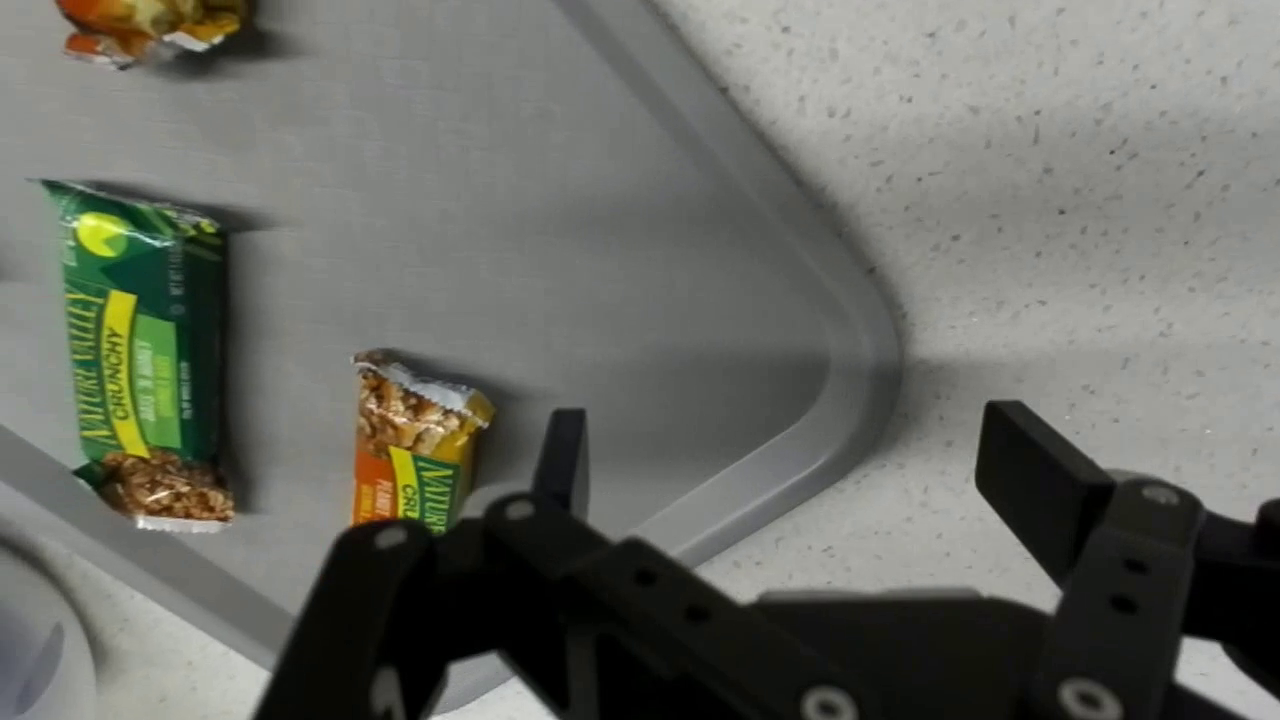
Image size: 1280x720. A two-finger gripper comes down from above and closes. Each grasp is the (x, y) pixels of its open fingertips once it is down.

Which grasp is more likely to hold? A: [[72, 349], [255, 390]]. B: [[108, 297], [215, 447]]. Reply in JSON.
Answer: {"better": "A", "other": "too_narrow"}

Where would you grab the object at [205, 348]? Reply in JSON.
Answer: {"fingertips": [[35, 339], [289, 404]]}

